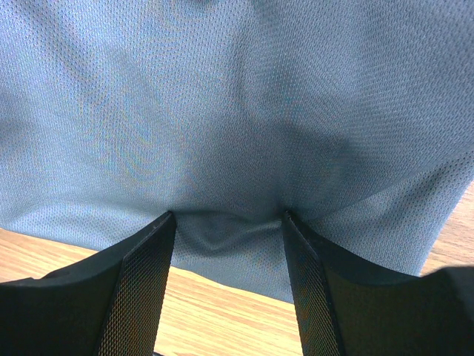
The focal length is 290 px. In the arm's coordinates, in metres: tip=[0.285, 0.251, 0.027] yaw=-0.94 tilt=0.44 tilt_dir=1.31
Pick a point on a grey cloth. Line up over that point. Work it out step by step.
Grey cloth: pixel (227, 114)
Going straight down, the gripper lands at: (227, 218)
Error right in the image ≈ 0.003 m
Error up in the image ≈ 0.056 m
Image right, in the arm's axes = (cos(yaw), sin(yaw)) = (cos(-0.94), sin(-0.94)) = (0.590, -0.808)
Image up, in the arm's axes = (-sin(yaw), cos(yaw)) = (0.808, 0.590)
Move = error right × image right + error up × image up = 0.003 × (0.590, -0.808) + 0.056 × (0.808, 0.590) = (0.047, 0.031) m
Goal = tip + move = (0.285, 0.251) + (0.047, 0.031) = (0.332, 0.282) m
Distance to move = √(0.047² + 0.031²) = 0.056 m
Already lined up (within 0.02 m)? 0.056 ≥ 0.02, so no
